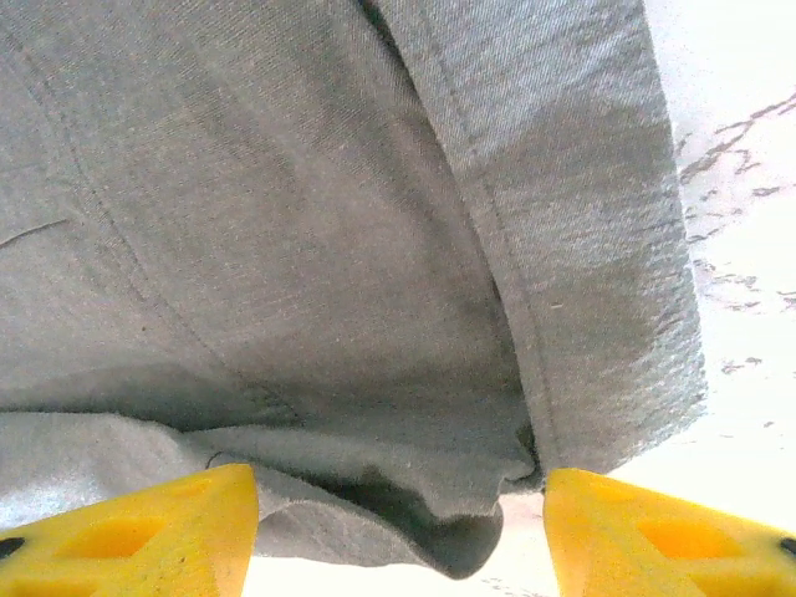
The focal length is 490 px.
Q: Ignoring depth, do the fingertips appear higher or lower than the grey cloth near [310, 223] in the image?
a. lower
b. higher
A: a.
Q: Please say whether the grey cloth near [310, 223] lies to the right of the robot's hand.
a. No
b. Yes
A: a.
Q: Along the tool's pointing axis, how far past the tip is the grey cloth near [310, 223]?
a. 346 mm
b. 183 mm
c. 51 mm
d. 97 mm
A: c.
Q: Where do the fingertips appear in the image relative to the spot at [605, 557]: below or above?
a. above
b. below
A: a.
